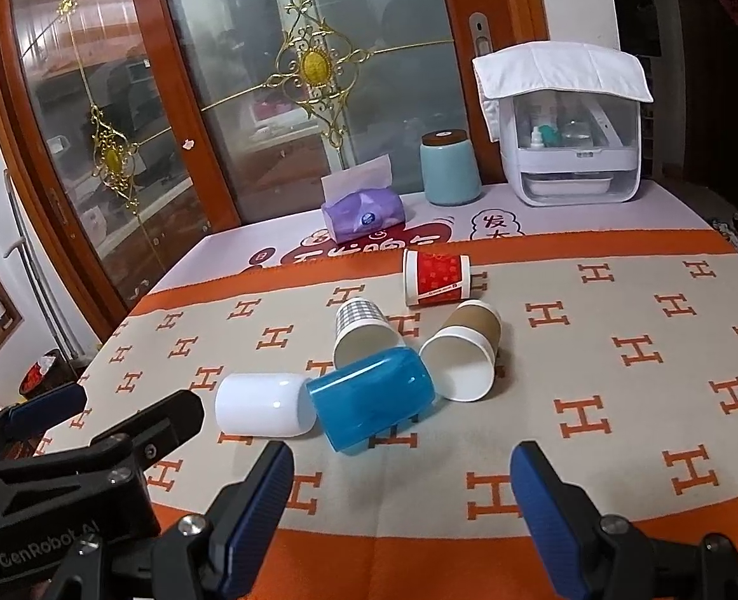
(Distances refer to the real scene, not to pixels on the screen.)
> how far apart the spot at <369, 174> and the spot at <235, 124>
~16.5 in
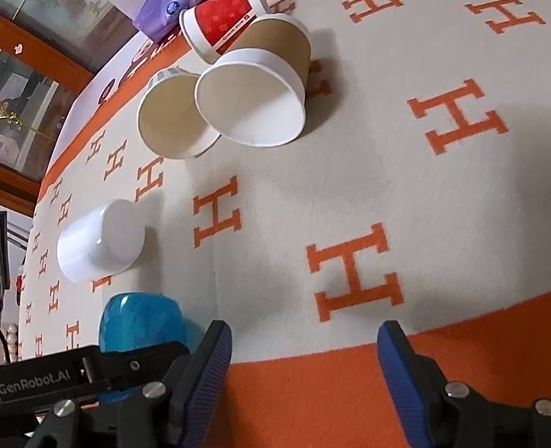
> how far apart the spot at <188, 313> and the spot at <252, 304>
~2.3 in
